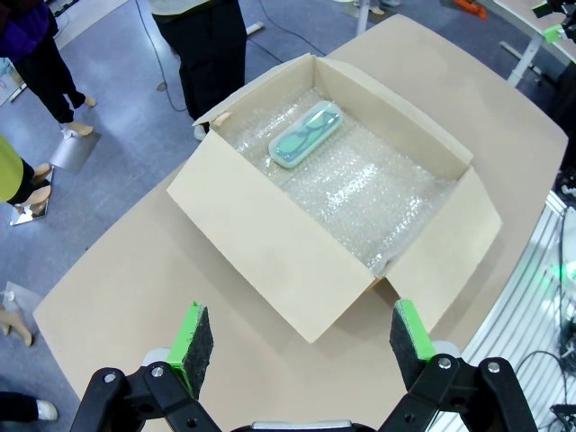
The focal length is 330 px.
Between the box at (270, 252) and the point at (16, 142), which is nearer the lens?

the box at (270, 252)

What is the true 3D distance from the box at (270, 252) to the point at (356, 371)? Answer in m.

~0.23 m

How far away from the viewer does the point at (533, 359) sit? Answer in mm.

~558 mm

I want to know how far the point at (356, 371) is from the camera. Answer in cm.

~46 cm

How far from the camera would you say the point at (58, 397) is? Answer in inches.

~48 in

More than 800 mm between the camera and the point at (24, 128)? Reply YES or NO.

YES

